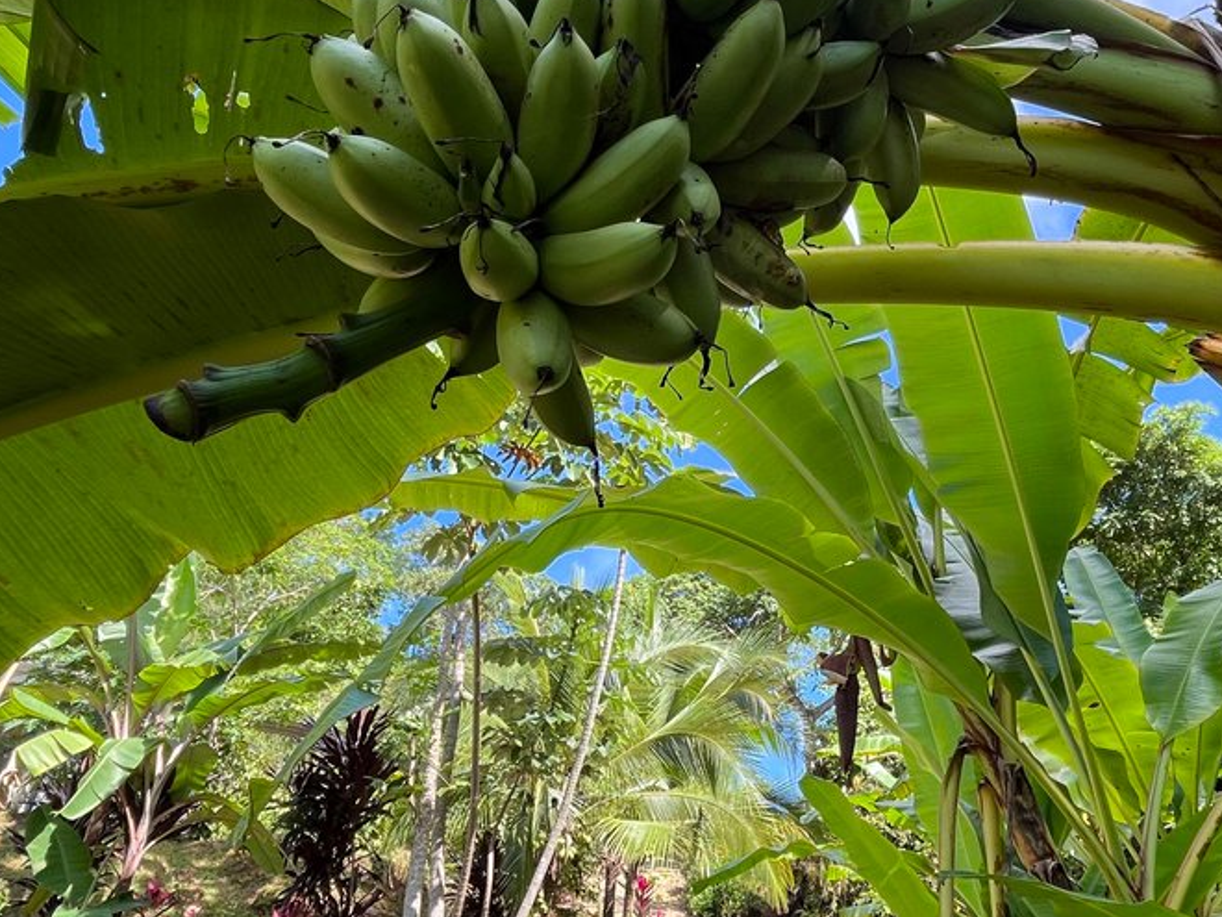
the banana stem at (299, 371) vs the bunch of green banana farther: the bunch of green banana
